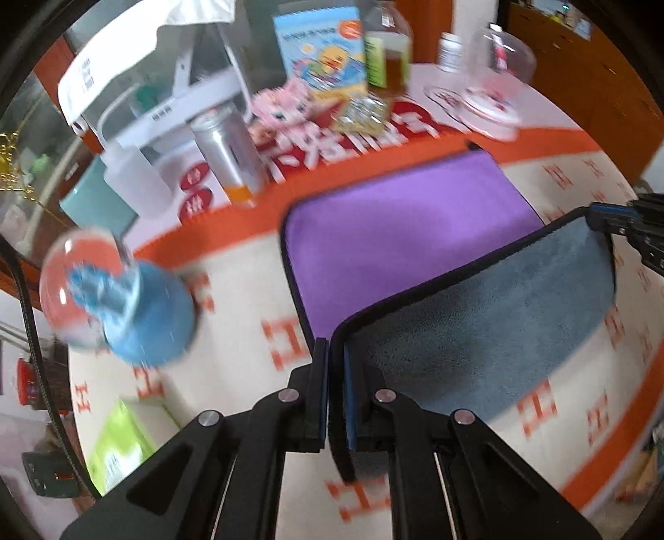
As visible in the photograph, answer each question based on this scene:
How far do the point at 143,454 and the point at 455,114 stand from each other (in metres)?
0.57

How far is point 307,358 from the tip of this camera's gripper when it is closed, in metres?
0.08

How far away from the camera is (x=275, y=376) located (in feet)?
0.66

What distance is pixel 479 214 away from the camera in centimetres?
23.2

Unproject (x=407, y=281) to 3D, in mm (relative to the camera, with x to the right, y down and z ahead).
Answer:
(66, 0, 214)

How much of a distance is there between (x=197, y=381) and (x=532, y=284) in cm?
29.0

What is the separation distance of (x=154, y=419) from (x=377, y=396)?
21.1 cm

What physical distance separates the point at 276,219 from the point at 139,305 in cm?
16.2

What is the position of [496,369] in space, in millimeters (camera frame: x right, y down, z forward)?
(116, 62, 143)

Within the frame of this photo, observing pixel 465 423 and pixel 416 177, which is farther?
pixel 416 177

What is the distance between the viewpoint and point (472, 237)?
0.732 feet

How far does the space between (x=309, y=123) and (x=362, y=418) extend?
0.35 meters

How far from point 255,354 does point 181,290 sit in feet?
0.30

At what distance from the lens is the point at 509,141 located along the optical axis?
282 millimetres

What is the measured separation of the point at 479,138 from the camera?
28.7 cm

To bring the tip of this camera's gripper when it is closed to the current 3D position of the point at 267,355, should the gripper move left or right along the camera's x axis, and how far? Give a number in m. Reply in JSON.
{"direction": "left", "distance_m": 0.054}

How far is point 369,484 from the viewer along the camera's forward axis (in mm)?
156

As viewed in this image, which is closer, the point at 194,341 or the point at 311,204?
the point at 194,341

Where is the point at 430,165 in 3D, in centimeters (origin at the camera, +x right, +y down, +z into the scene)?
(11.8, -13.7, 26.2)

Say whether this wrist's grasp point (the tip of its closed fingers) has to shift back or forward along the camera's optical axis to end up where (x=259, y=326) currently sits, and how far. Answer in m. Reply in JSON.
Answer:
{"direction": "forward", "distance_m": 0.089}

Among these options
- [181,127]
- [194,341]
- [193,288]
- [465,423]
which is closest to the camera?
[465,423]

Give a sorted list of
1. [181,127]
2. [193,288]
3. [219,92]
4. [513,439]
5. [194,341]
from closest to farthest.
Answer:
[513,439], [194,341], [193,288], [219,92], [181,127]

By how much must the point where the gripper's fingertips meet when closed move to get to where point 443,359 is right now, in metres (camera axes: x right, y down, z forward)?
(0.066, 0.011, 0.004)

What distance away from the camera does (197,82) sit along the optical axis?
0.797ft

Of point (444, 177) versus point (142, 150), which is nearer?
point (444, 177)

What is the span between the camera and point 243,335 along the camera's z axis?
0.22 m

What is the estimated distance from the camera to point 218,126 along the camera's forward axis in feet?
0.61
